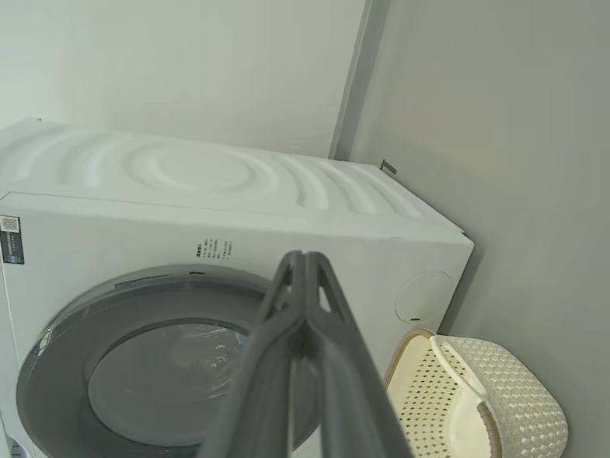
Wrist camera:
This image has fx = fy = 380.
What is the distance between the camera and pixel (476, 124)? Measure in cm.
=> 68.0 centimeters
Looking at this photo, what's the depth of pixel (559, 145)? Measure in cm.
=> 52.7 centimeters
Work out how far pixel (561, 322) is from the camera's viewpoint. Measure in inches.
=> 18.8 inches
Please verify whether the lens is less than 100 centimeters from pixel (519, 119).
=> yes
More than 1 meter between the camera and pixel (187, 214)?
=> no
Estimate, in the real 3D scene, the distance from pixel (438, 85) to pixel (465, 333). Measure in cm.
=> 48.7 centimeters
